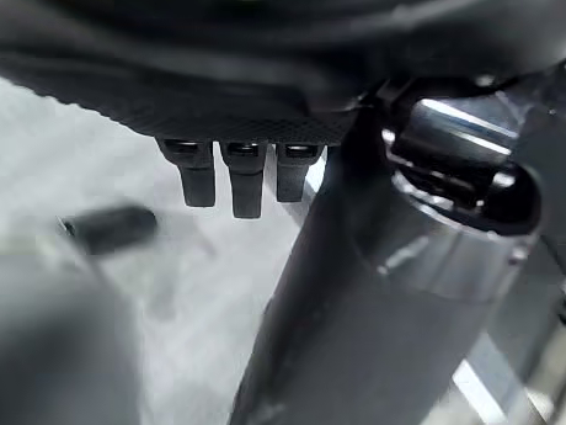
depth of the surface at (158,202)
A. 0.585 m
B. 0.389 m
A.
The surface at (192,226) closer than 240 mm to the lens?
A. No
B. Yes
A.
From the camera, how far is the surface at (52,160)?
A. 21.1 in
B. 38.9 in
A.
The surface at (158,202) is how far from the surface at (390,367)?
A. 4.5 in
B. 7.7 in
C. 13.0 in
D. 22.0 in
D.
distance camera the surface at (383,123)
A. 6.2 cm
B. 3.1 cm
A.
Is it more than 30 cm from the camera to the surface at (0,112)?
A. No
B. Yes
B.
